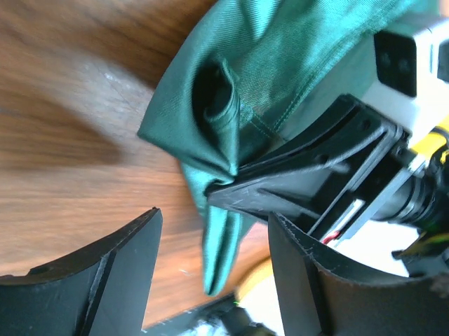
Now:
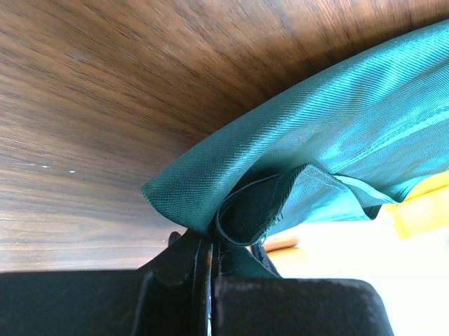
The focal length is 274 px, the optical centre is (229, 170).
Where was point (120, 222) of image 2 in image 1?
hidden
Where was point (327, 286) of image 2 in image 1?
on the gripper
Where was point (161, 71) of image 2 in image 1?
out of view
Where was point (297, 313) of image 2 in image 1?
on the gripper
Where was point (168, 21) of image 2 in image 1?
out of view
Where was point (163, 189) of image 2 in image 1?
moved
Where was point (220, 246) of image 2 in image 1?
on the gripper
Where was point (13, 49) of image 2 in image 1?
out of view
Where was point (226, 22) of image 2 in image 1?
out of view
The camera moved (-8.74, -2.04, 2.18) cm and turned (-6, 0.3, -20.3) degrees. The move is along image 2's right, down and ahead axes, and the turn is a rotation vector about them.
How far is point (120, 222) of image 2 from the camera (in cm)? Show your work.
Match in image 1: hidden, so can't triangulate
Estimated depth ≈ 18.0 cm
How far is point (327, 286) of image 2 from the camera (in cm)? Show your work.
Match in image 1: it moves with the camera, so can't triangulate
Estimated depth ≈ 3.2 cm
